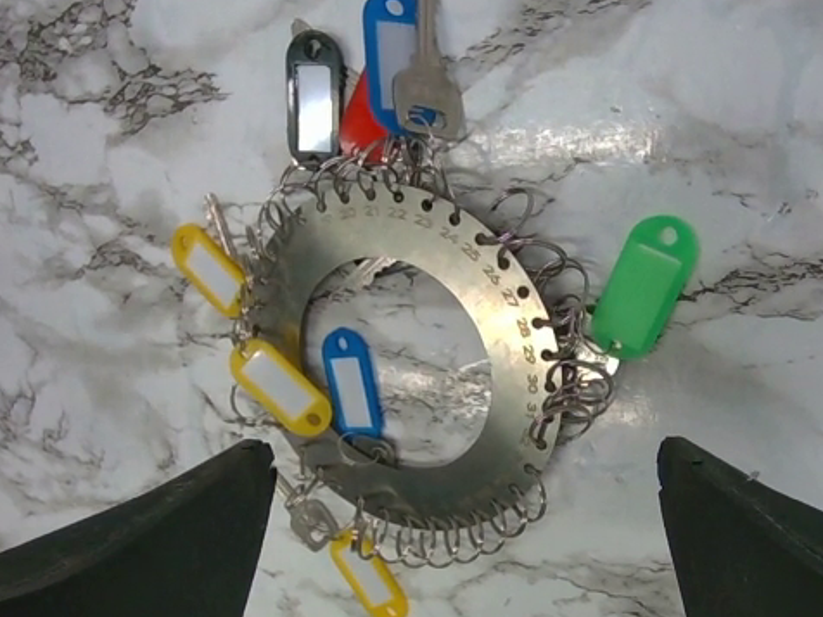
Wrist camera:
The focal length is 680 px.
Lengthwise, the green tag at pixel (659, 258) comes in at around 1.9in.
Along its longest axis, the blue tag at pixel (348, 362) measures 1.7in.
The true width of the green tag at pixel (659, 258) is 0.9in.
Comparing the blue tag at pixel (348, 362) with the round metal plate, the nearer to the camera is the round metal plate.
In the real world, the longest dimension of the yellow tag at pixel (263, 370) is about 1.8in.
The yellow tag at pixel (263, 370) is at a depth of 10.8in.
